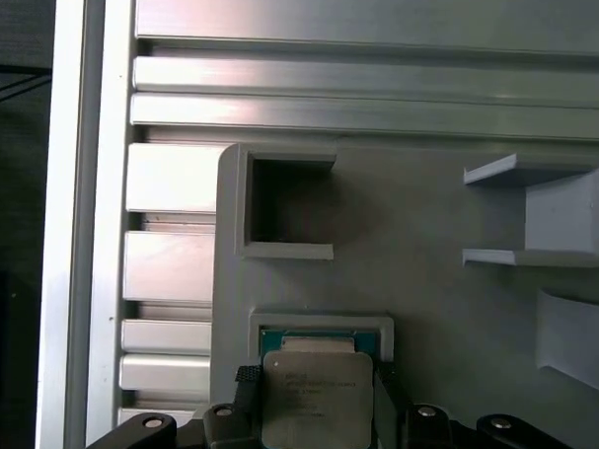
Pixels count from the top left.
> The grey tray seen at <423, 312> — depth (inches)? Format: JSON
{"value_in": 6.7}
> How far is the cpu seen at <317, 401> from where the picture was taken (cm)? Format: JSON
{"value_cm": 14.9}
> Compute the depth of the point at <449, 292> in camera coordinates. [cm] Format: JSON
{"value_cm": 17.0}
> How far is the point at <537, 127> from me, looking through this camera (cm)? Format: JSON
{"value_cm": 18.0}
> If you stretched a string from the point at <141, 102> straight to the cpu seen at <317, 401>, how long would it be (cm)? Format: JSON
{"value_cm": 14.9}
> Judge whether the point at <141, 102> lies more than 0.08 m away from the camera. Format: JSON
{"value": true}
